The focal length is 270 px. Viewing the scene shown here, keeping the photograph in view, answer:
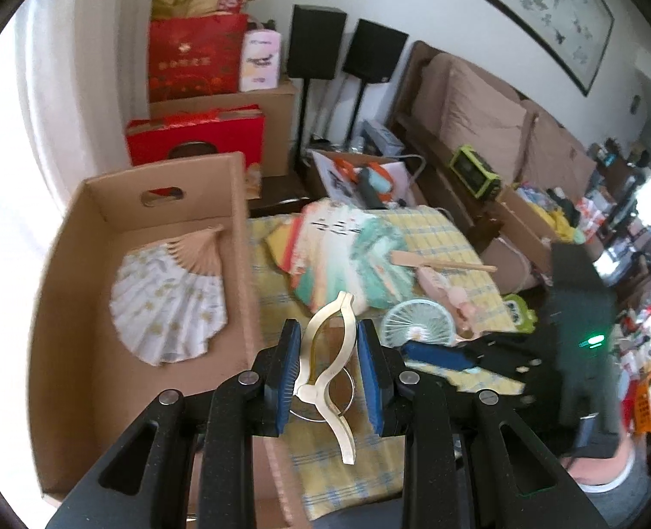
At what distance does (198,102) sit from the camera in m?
0.47

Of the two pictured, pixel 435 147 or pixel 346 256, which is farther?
pixel 435 147

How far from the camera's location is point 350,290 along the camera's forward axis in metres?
0.33

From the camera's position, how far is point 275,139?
64.1 centimetres

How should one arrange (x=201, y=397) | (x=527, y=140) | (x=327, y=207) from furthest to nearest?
(x=527, y=140), (x=327, y=207), (x=201, y=397)

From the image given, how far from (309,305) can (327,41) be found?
683 millimetres

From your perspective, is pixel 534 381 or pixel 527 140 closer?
pixel 534 381

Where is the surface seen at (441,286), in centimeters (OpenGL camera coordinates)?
(16.6, -3.1, -35.3)

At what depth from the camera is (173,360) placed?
0.24 m

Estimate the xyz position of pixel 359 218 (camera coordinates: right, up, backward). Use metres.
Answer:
(0.052, 0.070, -0.402)

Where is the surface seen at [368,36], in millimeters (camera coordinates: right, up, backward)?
(138, 738, -618)

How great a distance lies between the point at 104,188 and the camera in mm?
253

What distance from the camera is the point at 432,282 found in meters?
0.35

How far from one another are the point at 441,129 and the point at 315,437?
1033 mm

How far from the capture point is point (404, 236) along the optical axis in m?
0.44

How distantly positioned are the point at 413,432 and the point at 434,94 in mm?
1119

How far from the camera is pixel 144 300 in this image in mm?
265

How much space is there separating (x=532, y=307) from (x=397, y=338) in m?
0.96

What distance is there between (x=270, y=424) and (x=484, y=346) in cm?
17.1

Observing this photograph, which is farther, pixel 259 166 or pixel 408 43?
pixel 408 43

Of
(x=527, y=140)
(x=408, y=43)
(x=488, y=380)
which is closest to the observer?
(x=488, y=380)

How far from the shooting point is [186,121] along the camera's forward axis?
1.453 feet

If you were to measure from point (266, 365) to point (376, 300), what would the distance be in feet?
0.82
